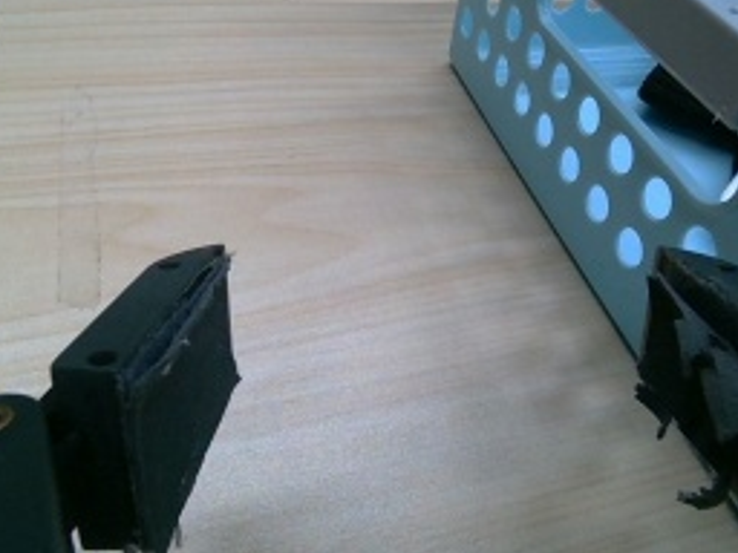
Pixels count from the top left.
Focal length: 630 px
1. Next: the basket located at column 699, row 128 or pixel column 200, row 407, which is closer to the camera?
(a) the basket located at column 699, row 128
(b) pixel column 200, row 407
b
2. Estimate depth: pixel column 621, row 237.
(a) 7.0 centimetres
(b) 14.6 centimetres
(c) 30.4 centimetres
b
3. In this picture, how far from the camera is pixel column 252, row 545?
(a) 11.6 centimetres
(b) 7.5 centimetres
a
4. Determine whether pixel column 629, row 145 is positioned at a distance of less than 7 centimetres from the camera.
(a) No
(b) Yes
a
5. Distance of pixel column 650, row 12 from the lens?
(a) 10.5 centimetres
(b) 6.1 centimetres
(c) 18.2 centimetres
a
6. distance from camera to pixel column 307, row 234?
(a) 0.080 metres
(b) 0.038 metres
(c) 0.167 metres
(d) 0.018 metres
c
